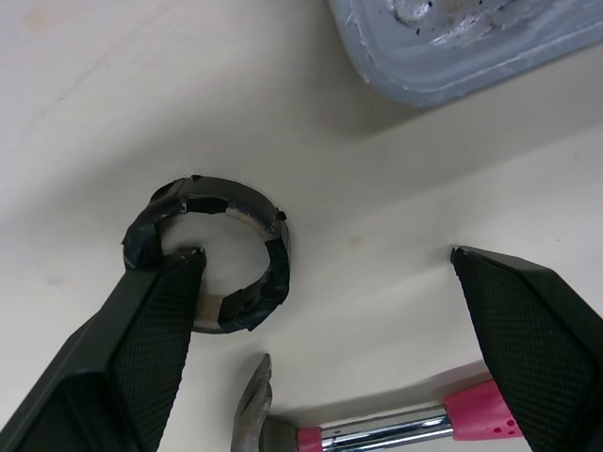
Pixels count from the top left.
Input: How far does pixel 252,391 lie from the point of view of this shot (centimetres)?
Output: 11.7
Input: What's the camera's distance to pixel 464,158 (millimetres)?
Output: 95
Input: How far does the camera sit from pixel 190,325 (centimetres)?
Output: 8.8
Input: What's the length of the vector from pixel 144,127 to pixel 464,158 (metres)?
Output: 0.080
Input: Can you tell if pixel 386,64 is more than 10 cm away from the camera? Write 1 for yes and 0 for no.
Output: 0
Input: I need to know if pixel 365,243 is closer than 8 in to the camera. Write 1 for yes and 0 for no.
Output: 1
